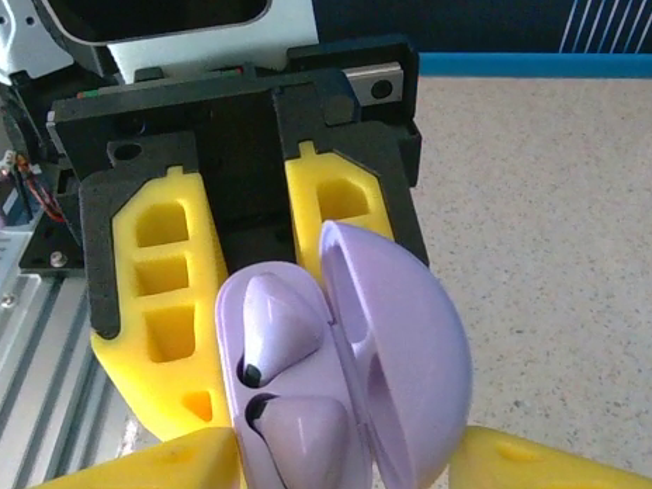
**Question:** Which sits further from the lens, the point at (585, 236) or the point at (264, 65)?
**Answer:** The point at (585, 236), by depth.

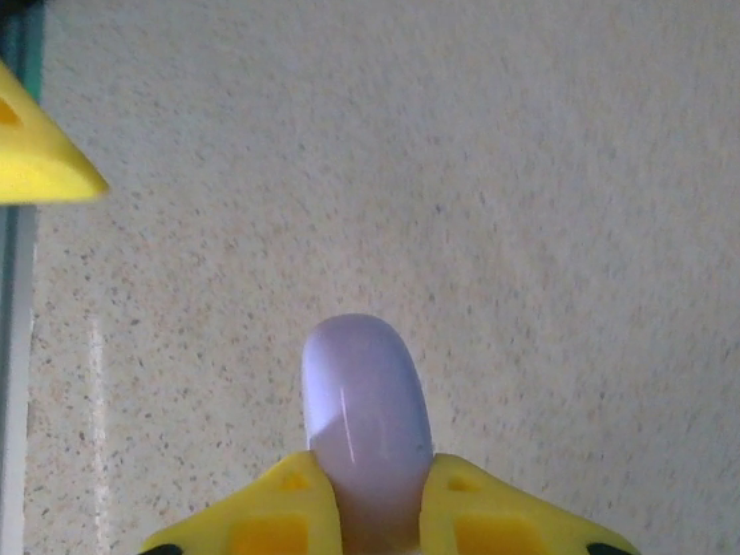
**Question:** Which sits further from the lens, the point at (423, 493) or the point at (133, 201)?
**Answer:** The point at (133, 201), by depth.

